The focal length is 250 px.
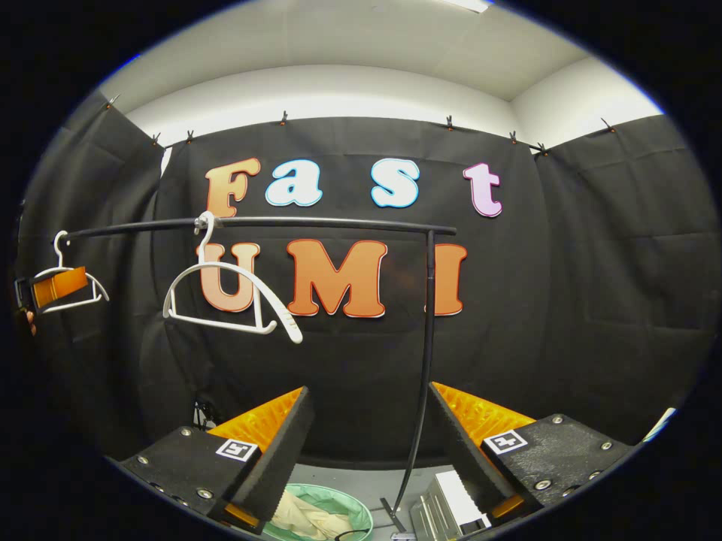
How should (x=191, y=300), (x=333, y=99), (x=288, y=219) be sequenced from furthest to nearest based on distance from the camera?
(x=333, y=99) > (x=191, y=300) > (x=288, y=219)

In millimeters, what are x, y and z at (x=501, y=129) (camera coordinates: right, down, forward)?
(924, -1069, 1124)

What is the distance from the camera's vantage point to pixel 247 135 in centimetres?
98.7

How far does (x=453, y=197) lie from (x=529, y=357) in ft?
3.17

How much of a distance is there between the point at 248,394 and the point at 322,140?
1.45 meters

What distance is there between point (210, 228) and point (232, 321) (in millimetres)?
722

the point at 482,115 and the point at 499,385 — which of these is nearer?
the point at 499,385

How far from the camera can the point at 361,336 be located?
932 millimetres

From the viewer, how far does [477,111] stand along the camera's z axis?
1.14m

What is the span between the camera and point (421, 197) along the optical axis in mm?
968

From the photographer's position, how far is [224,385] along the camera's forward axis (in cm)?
92.1

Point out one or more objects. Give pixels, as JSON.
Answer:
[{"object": "green laundry hamper", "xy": [352, 507]}]

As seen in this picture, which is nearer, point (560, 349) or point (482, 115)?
point (560, 349)

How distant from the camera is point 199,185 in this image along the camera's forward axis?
0.93 meters

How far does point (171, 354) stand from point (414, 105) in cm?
199.8

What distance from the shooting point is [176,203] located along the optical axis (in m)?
0.89

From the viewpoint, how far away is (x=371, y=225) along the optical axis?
0.43m

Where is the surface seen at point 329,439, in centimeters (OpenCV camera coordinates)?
(-16.1, 97.9, 93.0)
